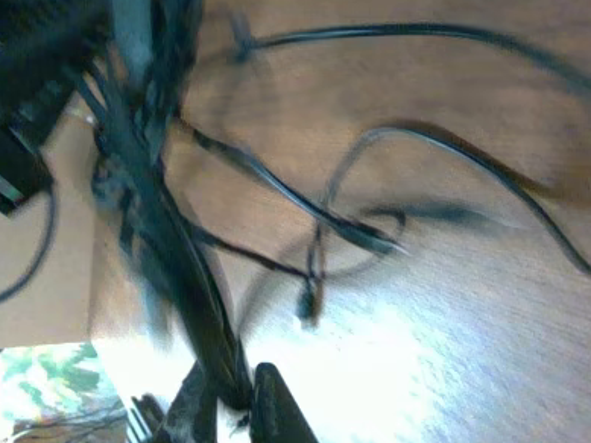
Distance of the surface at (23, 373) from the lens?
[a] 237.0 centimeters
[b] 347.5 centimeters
[a]
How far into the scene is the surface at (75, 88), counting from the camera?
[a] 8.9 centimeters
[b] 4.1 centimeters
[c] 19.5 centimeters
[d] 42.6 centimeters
[c]
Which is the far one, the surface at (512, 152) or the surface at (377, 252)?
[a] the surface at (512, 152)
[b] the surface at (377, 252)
[b]
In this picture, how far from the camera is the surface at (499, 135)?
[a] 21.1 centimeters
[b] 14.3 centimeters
[a]
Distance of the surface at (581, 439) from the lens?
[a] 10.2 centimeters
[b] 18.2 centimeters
[b]
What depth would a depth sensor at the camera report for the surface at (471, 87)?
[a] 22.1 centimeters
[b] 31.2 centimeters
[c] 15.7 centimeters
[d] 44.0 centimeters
[a]
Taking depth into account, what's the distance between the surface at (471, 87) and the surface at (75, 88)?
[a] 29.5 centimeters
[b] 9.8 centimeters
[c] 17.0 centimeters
[c]
